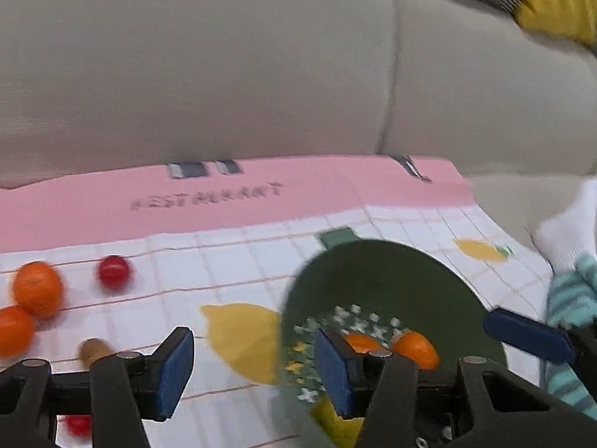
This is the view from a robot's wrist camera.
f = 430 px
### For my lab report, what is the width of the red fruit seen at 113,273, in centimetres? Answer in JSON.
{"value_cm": 3.2}

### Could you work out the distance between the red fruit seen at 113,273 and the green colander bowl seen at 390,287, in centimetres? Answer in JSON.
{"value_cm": 24.1}

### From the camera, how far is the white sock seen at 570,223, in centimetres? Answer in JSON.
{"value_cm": 51.5}

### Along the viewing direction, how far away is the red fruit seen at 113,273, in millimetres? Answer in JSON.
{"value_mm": 349}

